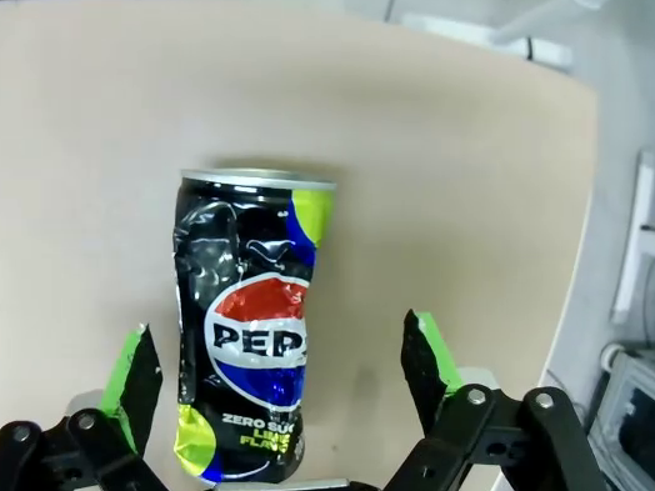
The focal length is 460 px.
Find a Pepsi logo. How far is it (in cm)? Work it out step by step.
Location: (254, 325)
Endpoints: (205, 340), (306, 342)
Span in pixels = √((306 − 205)² + (342 − 340)²) = 101 px
Physical span ≈ 3.2 cm
Distance from the camera = focal length × physical span ÷ span in pixels = 460 × 3.2 ÷ 101 = 14.6 cm
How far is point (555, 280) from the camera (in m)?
0.175
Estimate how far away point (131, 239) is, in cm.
18.3
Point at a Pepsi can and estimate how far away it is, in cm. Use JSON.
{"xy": [249, 231], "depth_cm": 13.2}
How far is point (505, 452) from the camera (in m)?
0.093
